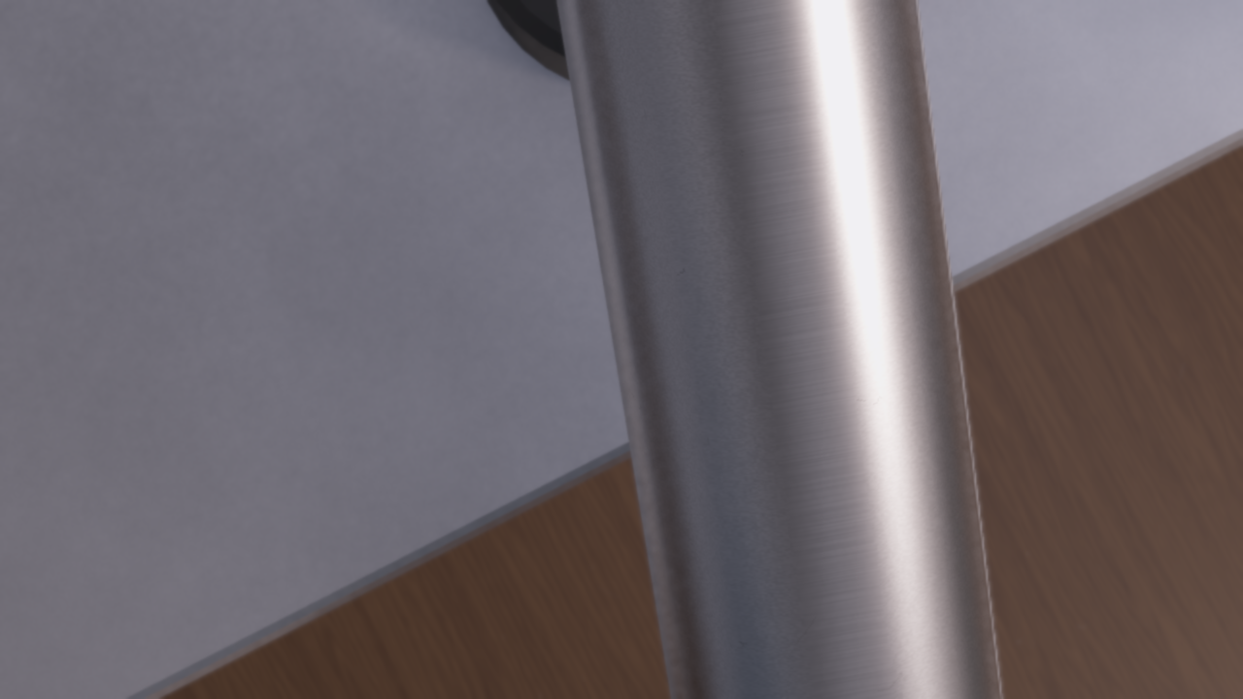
Operator: distance from camera to the point at [711, 187]?
A: 9 cm
B: 80 cm
C: 19 cm
D: 39 cm
Robot: D: 39 cm
Operator: Please verify whether the lens is less than 20 cm from the point at [680, 531].
A: No
B: Yes
Robot: A: No
Operator: The point at [899, 307] nearer to the lens than the point at [1094, 278]?
A: Yes
B: No
Robot: A: Yes
Operator: Estimate depth: the point at [680, 32].
A: 22 cm
B: 39 cm
Robot: B: 39 cm
Operator: From this vantage point, how far off is the point at [925, 7]?
A: 73 cm
B: 47 cm
Robot: A: 73 cm
Operator: Let me check the distance from the point at [680, 531] to the point at [899, 307].
A: 8 cm
B: 5 cm
Robot: B: 5 cm
